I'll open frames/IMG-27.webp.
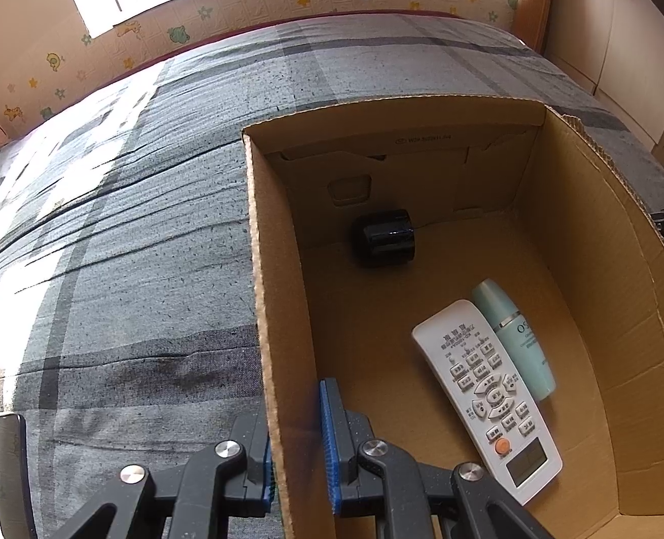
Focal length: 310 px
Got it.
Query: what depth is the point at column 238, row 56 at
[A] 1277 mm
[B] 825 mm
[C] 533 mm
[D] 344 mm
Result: [C] 533 mm
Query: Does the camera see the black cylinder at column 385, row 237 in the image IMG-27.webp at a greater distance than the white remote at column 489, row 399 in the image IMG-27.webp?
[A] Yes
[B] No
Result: [A] Yes
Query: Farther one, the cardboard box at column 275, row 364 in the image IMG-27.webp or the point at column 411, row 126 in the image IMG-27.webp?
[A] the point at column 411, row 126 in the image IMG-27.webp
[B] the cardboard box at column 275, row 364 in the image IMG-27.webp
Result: [A] the point at column 411, row 126 in the image IMG-27.webp
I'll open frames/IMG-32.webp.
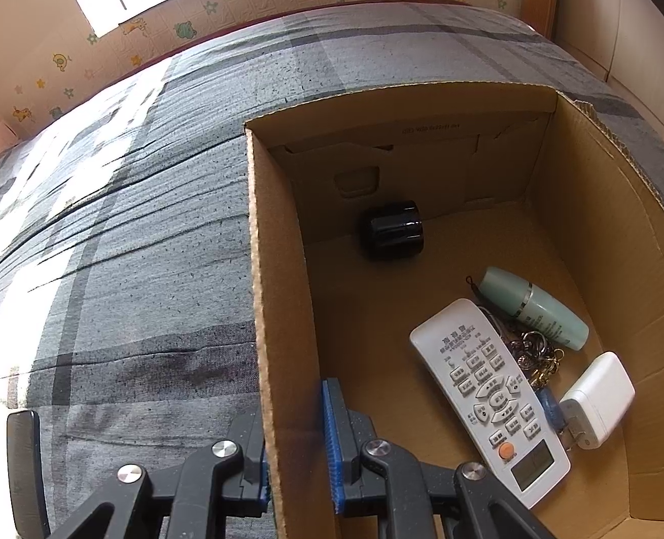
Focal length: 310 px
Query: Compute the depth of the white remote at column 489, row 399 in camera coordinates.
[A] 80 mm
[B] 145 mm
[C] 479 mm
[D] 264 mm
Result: [B] 145 mm
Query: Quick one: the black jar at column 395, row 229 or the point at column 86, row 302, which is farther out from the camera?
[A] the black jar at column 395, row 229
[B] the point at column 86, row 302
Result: [B] the point at column 86, row 302
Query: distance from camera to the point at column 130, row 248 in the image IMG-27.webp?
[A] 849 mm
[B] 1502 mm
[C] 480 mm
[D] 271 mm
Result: [D] 271 mm
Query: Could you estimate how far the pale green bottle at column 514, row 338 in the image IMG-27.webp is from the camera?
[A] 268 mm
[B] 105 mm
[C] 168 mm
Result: [C] 168 mm
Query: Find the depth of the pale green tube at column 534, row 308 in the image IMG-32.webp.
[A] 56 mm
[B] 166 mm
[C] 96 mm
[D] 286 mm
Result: [B] 166 mm
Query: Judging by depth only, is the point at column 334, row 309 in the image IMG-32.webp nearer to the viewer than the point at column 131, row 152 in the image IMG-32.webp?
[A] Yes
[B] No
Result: [A] Yes
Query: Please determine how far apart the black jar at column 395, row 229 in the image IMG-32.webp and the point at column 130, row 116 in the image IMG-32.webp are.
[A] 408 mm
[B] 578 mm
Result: [B] 578 mm
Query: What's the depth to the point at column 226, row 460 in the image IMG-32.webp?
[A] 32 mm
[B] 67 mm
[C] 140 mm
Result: [B] 67 mm
